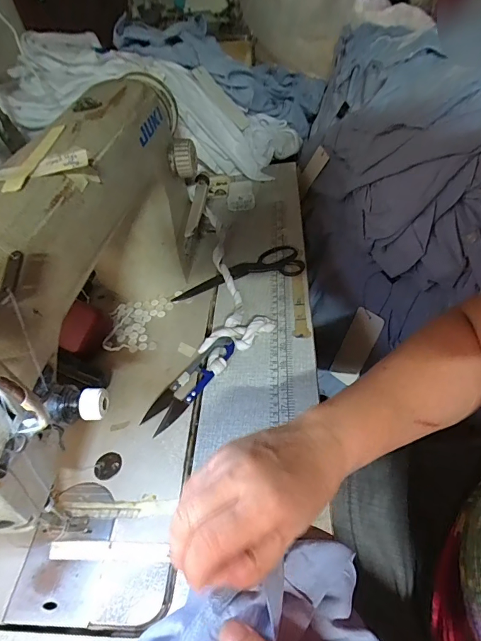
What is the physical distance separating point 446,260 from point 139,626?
1.687 feet

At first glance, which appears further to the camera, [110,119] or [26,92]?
[26,92]

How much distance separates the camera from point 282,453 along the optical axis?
23.5 cm

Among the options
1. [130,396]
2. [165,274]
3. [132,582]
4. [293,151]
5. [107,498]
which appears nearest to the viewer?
[132,582]

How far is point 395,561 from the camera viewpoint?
1.363 feet

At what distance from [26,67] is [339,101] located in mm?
533

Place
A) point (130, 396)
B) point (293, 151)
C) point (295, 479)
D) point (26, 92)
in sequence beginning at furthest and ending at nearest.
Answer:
point (293, 151) → point (26, 92) → point (130, 396) → point (295, 479)

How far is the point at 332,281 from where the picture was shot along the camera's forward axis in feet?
1.981

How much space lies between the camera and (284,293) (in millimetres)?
474

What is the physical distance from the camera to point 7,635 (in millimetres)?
268

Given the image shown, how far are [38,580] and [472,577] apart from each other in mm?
322

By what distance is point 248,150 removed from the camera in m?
0.678

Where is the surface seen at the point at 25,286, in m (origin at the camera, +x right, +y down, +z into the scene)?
(-0.120, -0.019, 0.219)

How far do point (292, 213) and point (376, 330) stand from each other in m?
0.218

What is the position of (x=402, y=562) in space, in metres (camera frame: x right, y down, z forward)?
(0.170, 0.254, 0.411)

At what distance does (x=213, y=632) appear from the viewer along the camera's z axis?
0.666 feet

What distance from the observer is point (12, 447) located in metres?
0.203

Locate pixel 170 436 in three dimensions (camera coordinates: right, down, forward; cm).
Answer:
(-6.4, 10.6, 35.9)

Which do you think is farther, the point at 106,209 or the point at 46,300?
the point at 106,209

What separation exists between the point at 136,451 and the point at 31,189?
22.9 cm

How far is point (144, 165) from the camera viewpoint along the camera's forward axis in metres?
0.396

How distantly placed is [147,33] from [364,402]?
71.5 centimetres

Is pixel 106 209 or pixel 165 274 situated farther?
pixel 165 274
